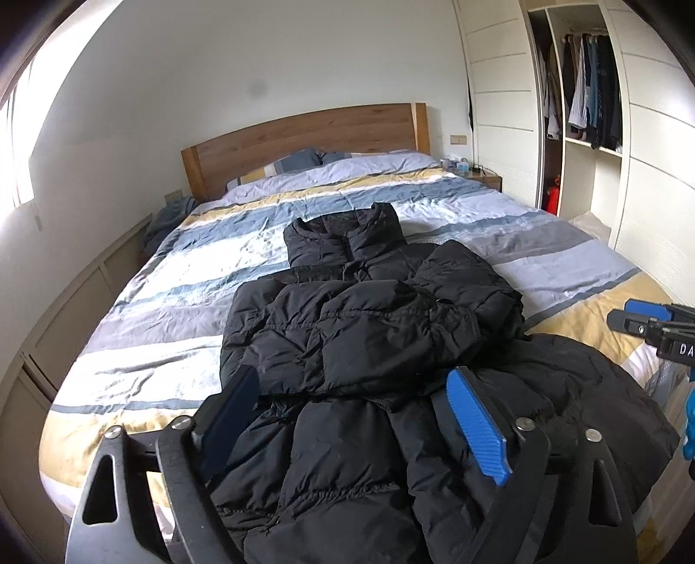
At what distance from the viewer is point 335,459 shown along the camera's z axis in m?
0.22

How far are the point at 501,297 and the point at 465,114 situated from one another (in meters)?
2.23

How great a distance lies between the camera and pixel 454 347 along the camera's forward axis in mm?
289

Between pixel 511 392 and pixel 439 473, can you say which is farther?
pixel 511 392

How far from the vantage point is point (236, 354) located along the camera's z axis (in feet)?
1.17

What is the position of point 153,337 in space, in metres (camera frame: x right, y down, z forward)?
(-0.470, 0.100, 0.499)

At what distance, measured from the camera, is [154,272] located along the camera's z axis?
2.719ft

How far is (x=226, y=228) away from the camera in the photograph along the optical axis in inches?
42.16

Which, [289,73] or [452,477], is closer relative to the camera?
[452,477]

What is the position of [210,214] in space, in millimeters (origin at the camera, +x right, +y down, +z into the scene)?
(-829, -469, 1350)

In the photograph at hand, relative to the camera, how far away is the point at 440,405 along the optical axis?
26.8cm

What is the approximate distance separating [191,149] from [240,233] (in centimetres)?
118.8

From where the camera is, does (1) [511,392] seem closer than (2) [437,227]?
Yes

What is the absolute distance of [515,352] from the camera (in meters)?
0.32

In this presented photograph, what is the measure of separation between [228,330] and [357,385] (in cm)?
24.7

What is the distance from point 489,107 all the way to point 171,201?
2626 mm

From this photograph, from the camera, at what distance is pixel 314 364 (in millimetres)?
300

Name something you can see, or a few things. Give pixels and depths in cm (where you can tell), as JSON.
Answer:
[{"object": "black puffer jacket", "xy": [369, 339], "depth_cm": 29.9}, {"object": "wooden headboard", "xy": [304, 135], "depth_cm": 163.3}, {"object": "nightstand", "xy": [482, 176], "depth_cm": 173.7}, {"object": "open wardrobe", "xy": [582, 87]}, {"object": "striped duvet", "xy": [152, 347], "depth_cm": 47.1}]
